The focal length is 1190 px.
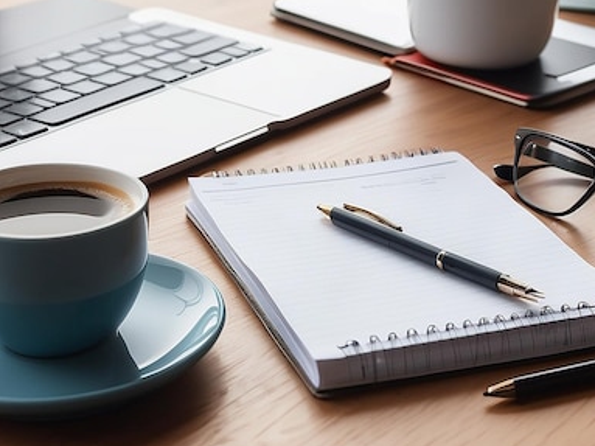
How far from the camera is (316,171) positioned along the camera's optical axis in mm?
846

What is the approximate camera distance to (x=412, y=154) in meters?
0.88

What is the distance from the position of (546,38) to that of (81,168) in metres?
0.57

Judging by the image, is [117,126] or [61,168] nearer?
[61,168]

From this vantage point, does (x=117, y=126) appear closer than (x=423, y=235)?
No

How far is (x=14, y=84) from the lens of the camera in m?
1.01

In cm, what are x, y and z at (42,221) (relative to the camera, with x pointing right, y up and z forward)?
(-13, 0, 62)

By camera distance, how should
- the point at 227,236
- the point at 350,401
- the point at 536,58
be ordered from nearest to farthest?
the point at 350,401 → the point at 227,236 → the point at 536,58

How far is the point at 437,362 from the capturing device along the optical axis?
64cm

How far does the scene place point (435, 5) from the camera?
3.50 feet

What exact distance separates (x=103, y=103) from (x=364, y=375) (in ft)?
1.42

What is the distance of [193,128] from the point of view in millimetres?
933

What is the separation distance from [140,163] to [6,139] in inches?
4.3

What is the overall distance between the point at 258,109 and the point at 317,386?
1.32 ft

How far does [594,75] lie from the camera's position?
1.08 meters

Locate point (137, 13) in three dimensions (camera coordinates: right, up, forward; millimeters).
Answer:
(-162, 212, 1208)

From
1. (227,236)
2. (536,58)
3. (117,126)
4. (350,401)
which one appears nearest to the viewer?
(350,401)

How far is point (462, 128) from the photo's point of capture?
38.9 inches

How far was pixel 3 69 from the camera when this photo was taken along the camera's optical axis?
1.05m

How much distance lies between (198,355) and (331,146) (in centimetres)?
37

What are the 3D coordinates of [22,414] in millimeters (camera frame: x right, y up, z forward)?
(-131, -91, 574)

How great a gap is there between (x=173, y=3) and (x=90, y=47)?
0.21 m

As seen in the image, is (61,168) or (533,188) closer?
(61,168)
